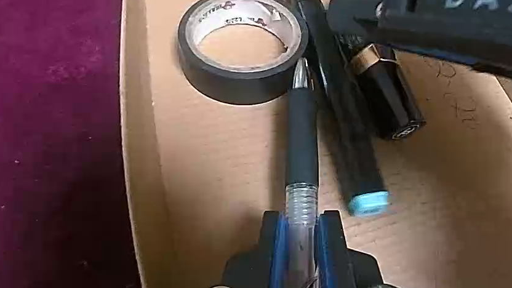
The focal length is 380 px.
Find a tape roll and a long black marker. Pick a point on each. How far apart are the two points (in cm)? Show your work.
Tape roll: pixel (220, 81), depth ~ 15.3 cm
Long black marker: pixel (360, 181), depth ~ 13.6 cm
Difference in the image plane ~ 6.7 cm
Depth difference = 15.3 - 13.6 = 1.7 cm
Total distance = sqrt(difference in the image plane**2 + depth difference**2) = sqrt(6.7**2 + 1.7**2) = 6.9 cm
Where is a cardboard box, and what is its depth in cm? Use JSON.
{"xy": [477, 231], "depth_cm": 15.2}
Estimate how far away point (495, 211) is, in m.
0.159
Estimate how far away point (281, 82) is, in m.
0.162
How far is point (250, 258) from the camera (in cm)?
9.7
